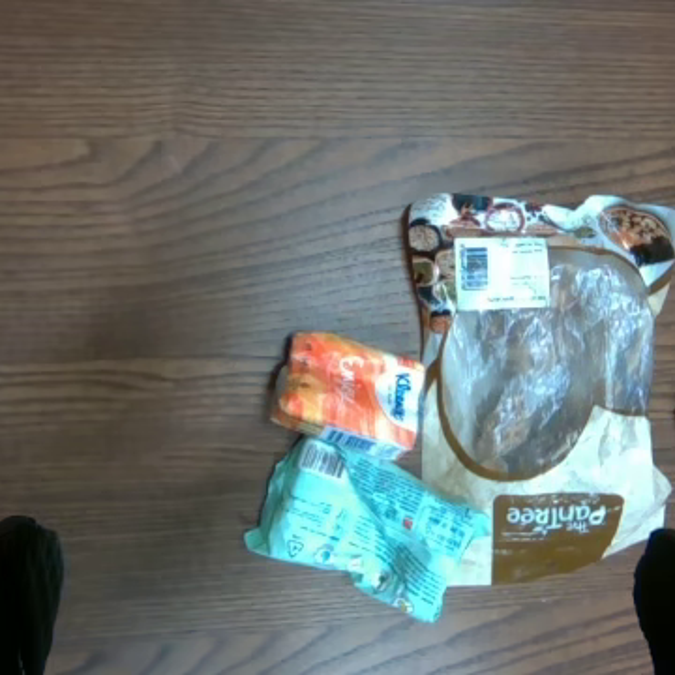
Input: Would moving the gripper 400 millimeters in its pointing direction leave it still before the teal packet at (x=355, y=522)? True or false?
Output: false
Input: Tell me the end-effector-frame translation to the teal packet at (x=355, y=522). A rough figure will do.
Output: right 6 millimeters / down 167 millimeters / forward 187 millimeters
